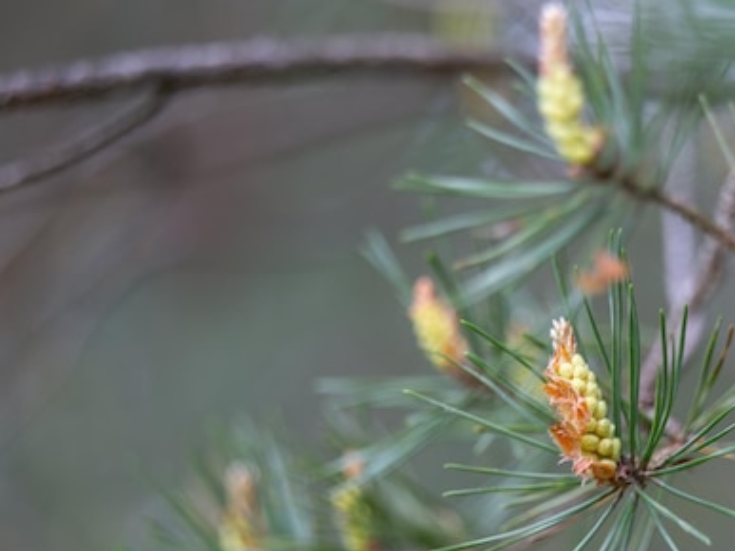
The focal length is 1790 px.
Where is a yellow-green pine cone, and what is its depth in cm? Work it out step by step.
Pixel: (580, 409)
Edges: (555, 322), (601, 479)
Size in the image = sqrt((601 - 555)**2 + (479 - 322)**2) = 164 px
Real size ~ 2.7 cm
Distance = focal length * real size / size in the image = 1790 * 2.7 / 164 = 29.5 cm
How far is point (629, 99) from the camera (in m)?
0.38
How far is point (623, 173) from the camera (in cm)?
37.1
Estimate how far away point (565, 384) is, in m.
0.29
